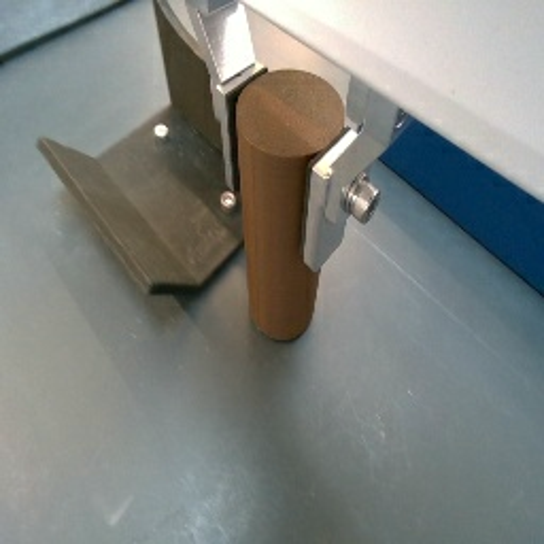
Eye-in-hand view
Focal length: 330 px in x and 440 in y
### distance camera the spot at (145, 481)
I need it in inches. Don't use digits.
six inches

### camera distance: the peg located at (283, 213) less than the spot at (309, 426)? True or false?
true

### What's the depth of the spot at (389, 415) in this frame (inches)? Don't use digits.
seven inches

### How much more distant from the viewpoint is the spot at (86, 154) than the spot at (253, 423) (inches)? Don't use digits.
three inches

### distance from camera to the spot at (188, 45) (inches)? Don't use digits.
nine inches

### Tell me the distance from the viewpoint to the spot at (73, 528). I need it in inches. Don't use digits.
six inches

